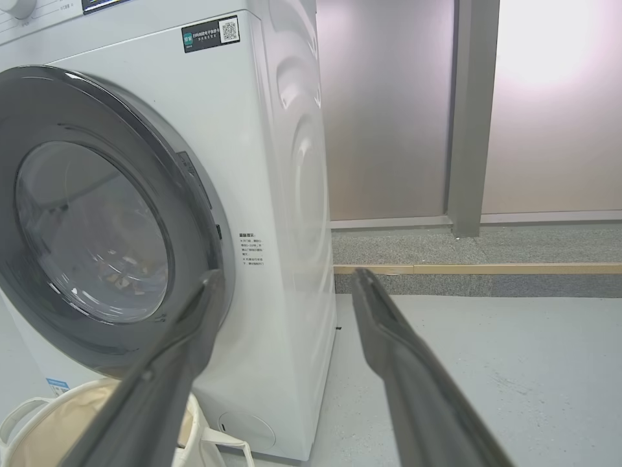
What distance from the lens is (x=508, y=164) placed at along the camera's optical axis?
120.3 cm

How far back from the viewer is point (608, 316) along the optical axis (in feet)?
3.00

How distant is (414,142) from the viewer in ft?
4.08

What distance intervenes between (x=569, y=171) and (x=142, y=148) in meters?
1.40

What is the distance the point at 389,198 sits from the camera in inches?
52.75

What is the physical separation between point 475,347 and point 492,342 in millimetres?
54

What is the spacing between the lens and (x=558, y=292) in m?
1.02

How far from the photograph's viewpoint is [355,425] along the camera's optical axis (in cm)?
66.4

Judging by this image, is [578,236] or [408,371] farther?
[578,236]

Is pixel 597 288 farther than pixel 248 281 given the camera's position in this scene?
Yes

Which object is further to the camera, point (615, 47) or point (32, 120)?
point (615, 47)

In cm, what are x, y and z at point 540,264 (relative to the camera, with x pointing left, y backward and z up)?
(-71.0, -102.0, -9.5)

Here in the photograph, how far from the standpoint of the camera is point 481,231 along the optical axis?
4.201 ft

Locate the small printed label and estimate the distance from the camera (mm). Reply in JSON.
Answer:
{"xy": [251, 249], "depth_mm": 428}

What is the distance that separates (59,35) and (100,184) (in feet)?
0.69

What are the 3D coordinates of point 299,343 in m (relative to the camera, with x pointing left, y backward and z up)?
(0.020, -0.515, -0.177)

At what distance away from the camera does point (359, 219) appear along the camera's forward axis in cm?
139.3

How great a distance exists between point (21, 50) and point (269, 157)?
0.36 metres
